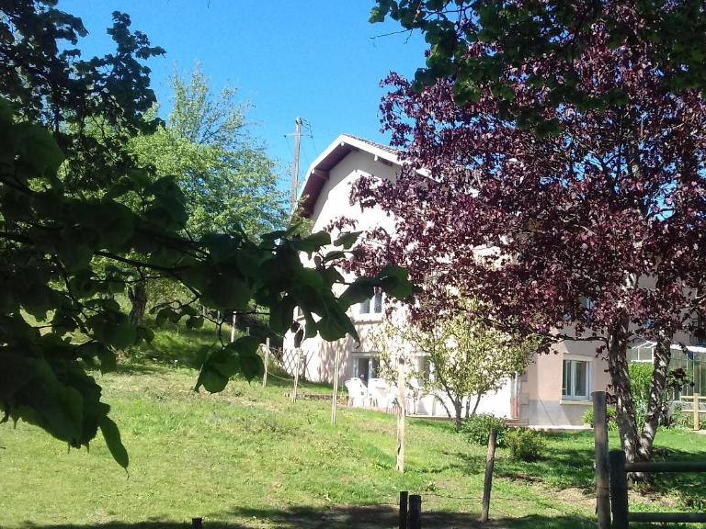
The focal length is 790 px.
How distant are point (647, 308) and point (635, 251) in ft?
2.51

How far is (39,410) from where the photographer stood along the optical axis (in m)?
1.87

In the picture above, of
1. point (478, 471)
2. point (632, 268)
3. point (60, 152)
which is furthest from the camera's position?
point (478, 471)

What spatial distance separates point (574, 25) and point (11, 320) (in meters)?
6.13

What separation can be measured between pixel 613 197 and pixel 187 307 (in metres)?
7.89

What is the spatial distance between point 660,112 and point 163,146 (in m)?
19.8

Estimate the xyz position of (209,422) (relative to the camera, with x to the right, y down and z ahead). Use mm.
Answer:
(-2624, 2884, 14542)

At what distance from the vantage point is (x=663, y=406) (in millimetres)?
12009

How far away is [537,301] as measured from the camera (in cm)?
1036

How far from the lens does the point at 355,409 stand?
888 inches

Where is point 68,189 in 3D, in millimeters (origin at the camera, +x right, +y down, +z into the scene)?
(-2168, -572, 6129)

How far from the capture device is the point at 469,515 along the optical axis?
10.2 meters

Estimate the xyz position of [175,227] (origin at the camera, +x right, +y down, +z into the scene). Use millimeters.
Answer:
(-593, -124, 2662)

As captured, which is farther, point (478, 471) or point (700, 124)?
point (478, 471)

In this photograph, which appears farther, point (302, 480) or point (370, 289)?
point (302, 480)

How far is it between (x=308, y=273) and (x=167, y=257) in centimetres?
61

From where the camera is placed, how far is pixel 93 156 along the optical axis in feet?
22.8

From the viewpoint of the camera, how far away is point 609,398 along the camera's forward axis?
37.5ft

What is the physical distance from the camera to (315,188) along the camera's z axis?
31128 mm

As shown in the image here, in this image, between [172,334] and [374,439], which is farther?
[172,334]

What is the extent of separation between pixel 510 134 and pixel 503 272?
1.92m

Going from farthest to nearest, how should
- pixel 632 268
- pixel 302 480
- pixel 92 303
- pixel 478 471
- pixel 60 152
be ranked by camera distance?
pixel 478 471
pixel 302 480
pixel 632 268
pixel 92 303
pixel 60 152

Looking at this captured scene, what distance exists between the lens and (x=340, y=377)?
29.8 m
